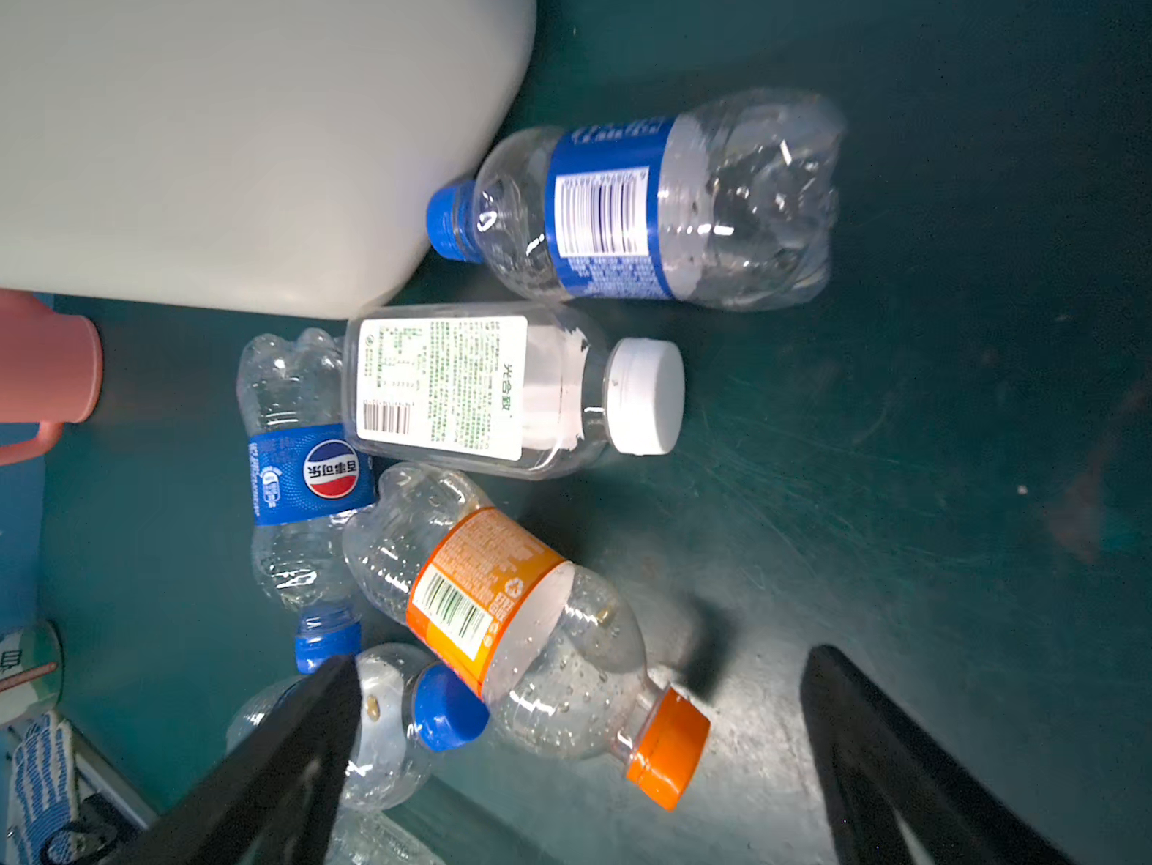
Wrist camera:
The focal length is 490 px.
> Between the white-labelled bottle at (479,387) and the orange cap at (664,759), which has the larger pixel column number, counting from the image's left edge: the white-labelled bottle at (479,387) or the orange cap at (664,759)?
The orange cap.
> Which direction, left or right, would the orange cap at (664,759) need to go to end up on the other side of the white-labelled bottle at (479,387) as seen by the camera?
Left.
